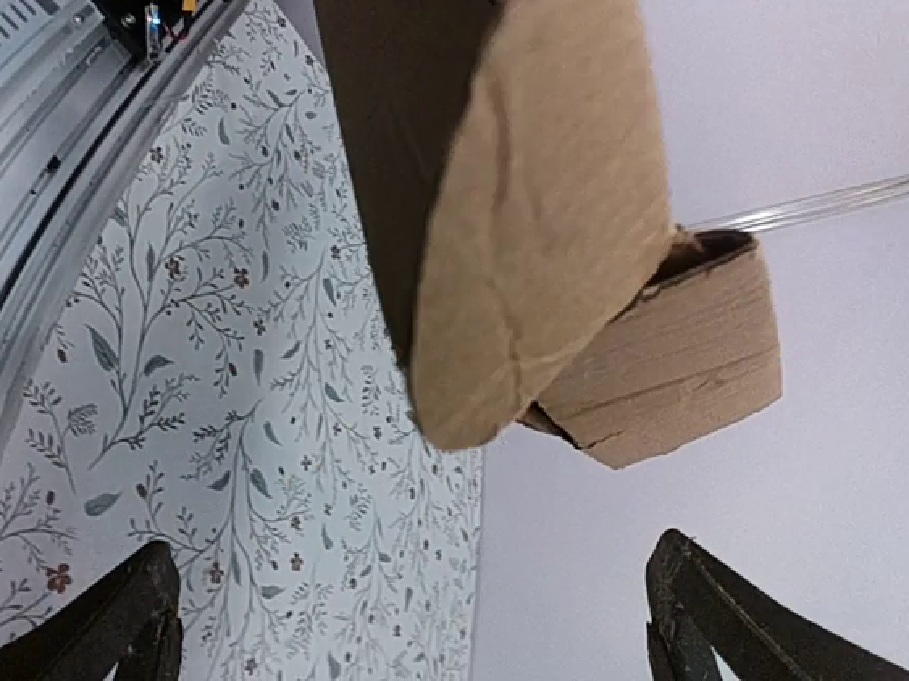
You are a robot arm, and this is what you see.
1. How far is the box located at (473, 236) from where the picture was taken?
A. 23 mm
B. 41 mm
B.
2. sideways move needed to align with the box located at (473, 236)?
4 mm to the right
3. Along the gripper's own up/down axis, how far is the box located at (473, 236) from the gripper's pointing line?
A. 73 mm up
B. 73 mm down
A.
